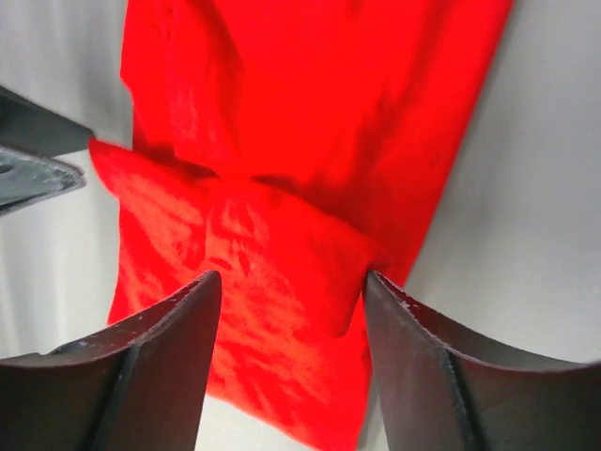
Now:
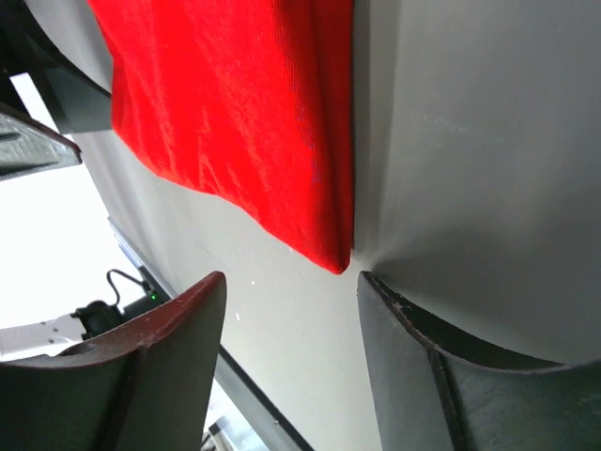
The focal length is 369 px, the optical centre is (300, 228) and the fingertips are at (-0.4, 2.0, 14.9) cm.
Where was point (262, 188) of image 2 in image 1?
[290, 404]
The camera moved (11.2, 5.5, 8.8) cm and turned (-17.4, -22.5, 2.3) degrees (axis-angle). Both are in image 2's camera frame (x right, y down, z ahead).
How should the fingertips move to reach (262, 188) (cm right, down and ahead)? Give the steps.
Match in image 1: (290, 404)
Lens distortion: small
Without the rotation = (290, 404) rotated by (17.4, 22.5, -2.3) degrees = (441, 284)
Disparity in x = 441 - 262 = 179 px
Pixels from centre = 441 - 300 = 141 px
Depth = (focal length · move right - pixels from centre · move ahead) / disparity = (369 · 11.2 - 141 · 8.8) / 179 = (4132.8 - 1240.8) / 179 = 2892 / 179 = 16.2 cm
Right of the camera = (x - centre x) · depth / focal length = (262 - 300) · 16.2 / 369 = -1.7 cm
Down from the camera = (y - centre y) · depth / focal length = (188 - 228) · 16.2 / 369 = -1.8 cm
From the fingertips = (right, down, depth) - fingertips = (-1.7, -1.8, 16.2) - (-0.4, 2.0, 14.9) = (-1.3, -3.8, 1.3) cm
Would the fingertips close on that exact spot? no
